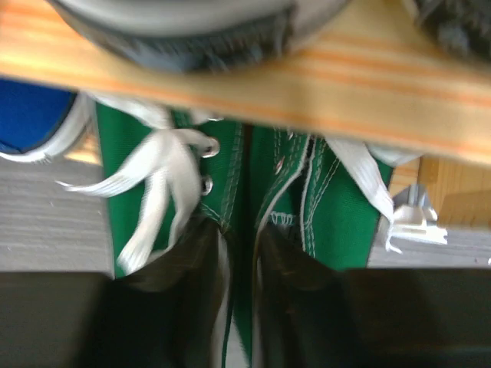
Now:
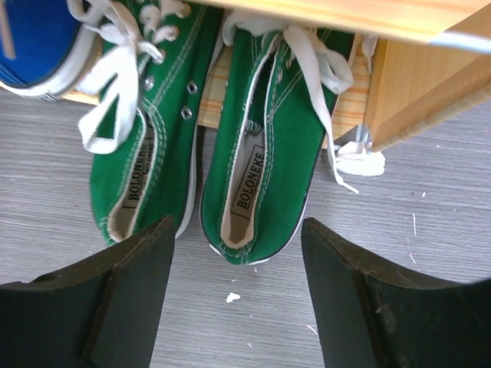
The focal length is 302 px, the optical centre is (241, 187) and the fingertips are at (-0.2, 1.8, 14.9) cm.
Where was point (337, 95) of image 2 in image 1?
[395, 167]
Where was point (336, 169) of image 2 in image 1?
[387, 239]
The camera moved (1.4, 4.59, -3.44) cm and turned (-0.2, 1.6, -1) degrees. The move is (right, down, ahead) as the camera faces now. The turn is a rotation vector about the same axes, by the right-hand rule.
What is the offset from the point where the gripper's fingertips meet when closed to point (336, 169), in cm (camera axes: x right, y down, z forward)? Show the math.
Same point in image 1: (387, 239)
Lens distortion: small
With the camera's turn undone = (387, 239) rotated by (0.2, -1.6, 1) degrees = (376, 240)
Shift in y = 240 - 169 = 71 px
Pixels from centre = 240 - 187 = 53 px
Depth = (focal length * move down - pixels from centre * move ahead) / shift = (302 * 4.59 - 53 * (-3.44)) / 71 = (1386.18 - (-182.32)) / 71 = 1568.5 / 71 = 22.1 cm
Right of the camera = (x - centre x) * depth / focal length = (336 - 241) * 22.1 / 302 = 7.0 cm
Down from the camera = (y - centre y) * depth / focal length = (169 - 187) * 22.1 / 302 = -1.3 cm
Offset = (right, down, depth) - fingertips = (7.0, -1.3, 22.1) - (-0.2, 1.8, 14.9) = (7.2, -3.1, 7.2) cm
Between the fingers? no
